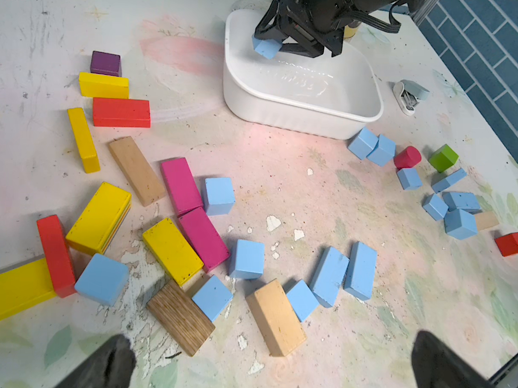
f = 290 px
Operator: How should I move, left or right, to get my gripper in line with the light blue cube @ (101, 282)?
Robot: Left
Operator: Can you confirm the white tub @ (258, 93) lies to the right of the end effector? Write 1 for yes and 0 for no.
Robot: 0
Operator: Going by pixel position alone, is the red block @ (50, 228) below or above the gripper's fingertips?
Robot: Above
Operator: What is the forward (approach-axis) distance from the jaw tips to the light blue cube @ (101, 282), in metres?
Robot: 0.110 metres
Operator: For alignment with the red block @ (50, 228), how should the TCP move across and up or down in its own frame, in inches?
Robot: 7.2 inches left; 2.3 inches down
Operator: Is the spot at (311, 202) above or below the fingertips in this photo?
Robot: Above
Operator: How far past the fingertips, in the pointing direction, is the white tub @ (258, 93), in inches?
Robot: 11.3 inches
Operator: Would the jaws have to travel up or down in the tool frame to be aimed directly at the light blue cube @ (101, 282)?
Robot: Down
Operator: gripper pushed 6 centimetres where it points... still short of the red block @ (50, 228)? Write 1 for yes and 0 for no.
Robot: 1
